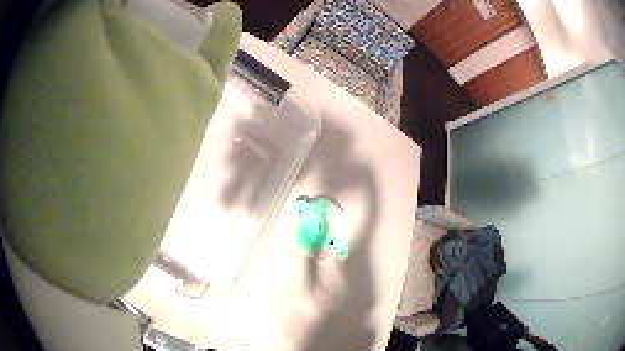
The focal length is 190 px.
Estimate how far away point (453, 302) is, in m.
0.953
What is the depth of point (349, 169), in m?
0.548
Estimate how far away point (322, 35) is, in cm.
109.1
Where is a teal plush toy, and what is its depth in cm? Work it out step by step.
Position in the image: (322, 216)
Opposite edges: (322, 196), (322, 253)
Span in the image = 253 - 196 = 57 px
Physical span: about 12.3 cm
Distance = focal length * physical span / span in the image = 190 * 12.3 / 57 = 41.0 cm
